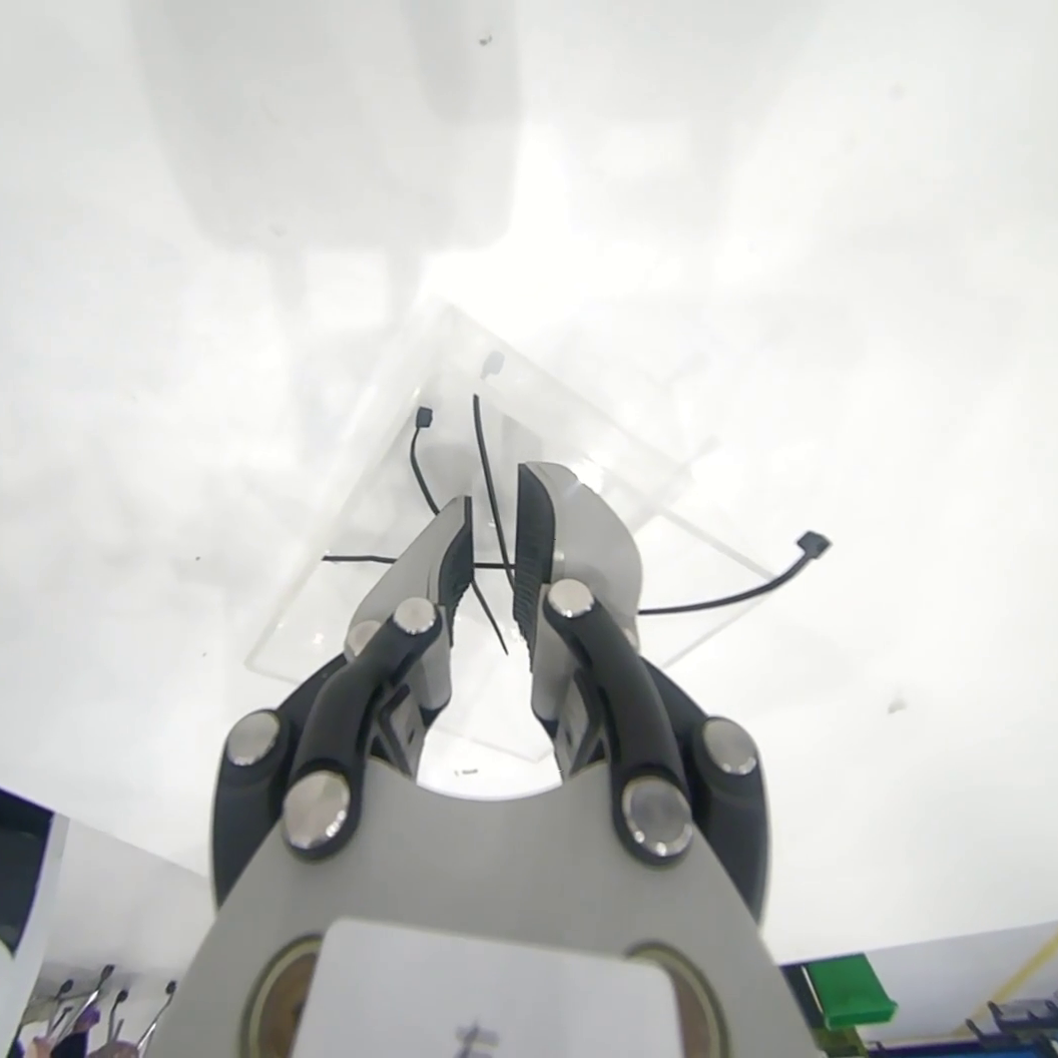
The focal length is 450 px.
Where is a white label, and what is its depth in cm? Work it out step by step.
Position in the image: (392, 990)
Edge pixels: (311, 988), (672, 988)
Apparent size = 672 − 311 = 361 px
True size ≈ 3.4 cm
Distance = focal length × true size / apparent size = 450 × 3.4 / 361 = 4.2 cm
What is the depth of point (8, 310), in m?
0.105
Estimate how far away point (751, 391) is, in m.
0.123
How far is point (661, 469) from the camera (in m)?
0.135
